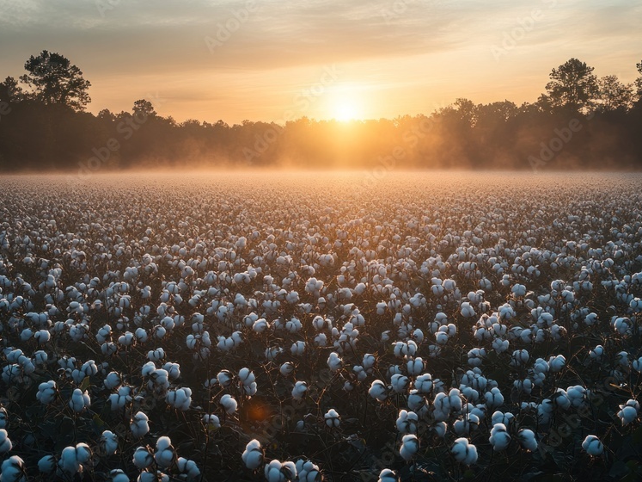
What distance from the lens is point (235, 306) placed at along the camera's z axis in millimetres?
5912

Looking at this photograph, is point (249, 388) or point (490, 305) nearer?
point (249, 388)

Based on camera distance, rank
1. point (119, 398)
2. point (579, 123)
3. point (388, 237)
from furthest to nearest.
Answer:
point (579, 123) → point (388, 237) → point (119, 398)

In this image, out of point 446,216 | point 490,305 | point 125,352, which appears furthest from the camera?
point 446,216

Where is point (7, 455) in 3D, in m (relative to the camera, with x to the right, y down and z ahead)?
(-2.10, 1.44, 3.54)

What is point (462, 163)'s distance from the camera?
70804mm

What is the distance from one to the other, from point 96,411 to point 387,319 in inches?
125

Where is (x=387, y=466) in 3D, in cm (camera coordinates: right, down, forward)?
(44, 150, 339)

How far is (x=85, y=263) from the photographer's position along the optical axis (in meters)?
8.78

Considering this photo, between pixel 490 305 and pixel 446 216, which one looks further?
pixel 446 216

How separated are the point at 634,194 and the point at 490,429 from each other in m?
19.7

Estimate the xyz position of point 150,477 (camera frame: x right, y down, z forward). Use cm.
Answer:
(-89, 124, 274)

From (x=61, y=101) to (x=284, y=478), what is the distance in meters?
80.8

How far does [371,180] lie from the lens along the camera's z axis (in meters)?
39.2

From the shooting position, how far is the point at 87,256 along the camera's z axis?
9.30 meters

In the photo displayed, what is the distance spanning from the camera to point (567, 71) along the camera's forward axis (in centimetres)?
6824

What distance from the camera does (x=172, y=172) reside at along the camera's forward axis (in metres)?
62.8

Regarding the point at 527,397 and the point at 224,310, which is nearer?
the point at 527,397

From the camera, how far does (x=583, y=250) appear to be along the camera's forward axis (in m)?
8.95

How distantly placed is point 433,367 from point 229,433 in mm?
2041

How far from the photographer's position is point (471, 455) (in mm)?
2705

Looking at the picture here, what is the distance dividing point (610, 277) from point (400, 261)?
3.06 metres

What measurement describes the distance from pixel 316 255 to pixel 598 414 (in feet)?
17.7
